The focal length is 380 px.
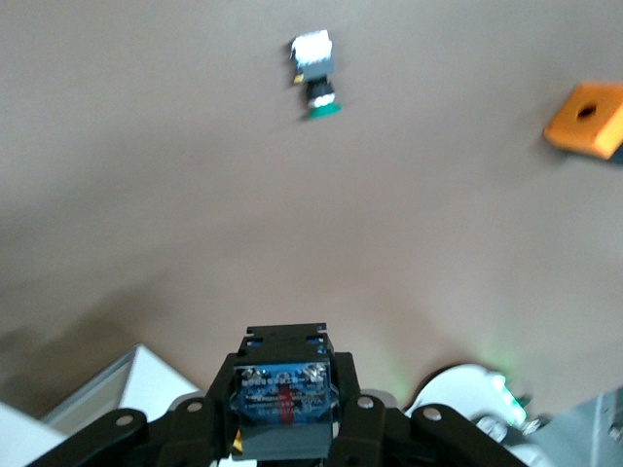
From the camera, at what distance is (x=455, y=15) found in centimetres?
40.2

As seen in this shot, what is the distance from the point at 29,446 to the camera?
0.997 ft

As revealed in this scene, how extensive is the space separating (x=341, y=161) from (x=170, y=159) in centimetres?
18.7

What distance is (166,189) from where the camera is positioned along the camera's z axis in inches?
15.95

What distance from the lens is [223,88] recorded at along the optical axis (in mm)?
378

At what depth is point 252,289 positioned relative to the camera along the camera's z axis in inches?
18.87

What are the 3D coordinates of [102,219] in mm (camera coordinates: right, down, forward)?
(-227, -17, 402)

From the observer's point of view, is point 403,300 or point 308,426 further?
point 403,300

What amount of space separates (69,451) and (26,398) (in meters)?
0.494

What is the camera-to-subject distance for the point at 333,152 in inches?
17.01

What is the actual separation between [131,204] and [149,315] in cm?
14.3

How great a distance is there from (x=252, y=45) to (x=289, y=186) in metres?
0.150

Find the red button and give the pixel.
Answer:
(282, 404)

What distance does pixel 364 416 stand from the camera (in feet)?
0.359

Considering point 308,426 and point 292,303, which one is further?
point 292,303

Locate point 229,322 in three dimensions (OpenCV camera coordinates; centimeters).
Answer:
(-11.0, 11.4, 49.1)

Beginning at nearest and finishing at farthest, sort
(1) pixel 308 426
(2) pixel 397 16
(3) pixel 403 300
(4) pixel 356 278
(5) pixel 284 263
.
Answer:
1. (1) pixel 308 426
2. (2) pixel 397 16
3. (5) pixel 284 263
4. (4) pixel 356 278
5. (3) pixel 403 300

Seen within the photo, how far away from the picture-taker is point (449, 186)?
0.487 m
